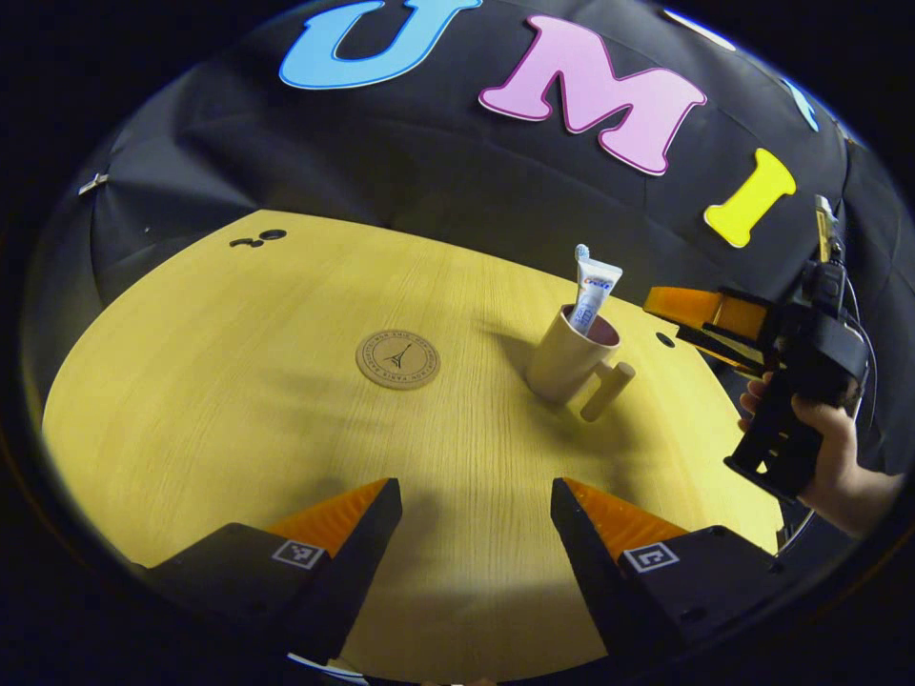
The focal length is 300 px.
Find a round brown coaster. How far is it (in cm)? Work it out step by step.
Pixel: (398, 355)
Endpoints: (356, 359), (438, 359)
Size in the image = 438 - 356 = 82 px
True size ≈ 8.5 cm
Distance from the camera = focal length × true size / size in the image = 300 × 8.5 / 82 = 31.1 cm
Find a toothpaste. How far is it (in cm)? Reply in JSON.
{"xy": [598, 274], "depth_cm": 26.2}
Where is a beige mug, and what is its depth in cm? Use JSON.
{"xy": [572, 353], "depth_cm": 28.9}
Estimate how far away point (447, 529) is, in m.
0.184
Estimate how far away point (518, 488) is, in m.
0.228
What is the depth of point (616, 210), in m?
0.466
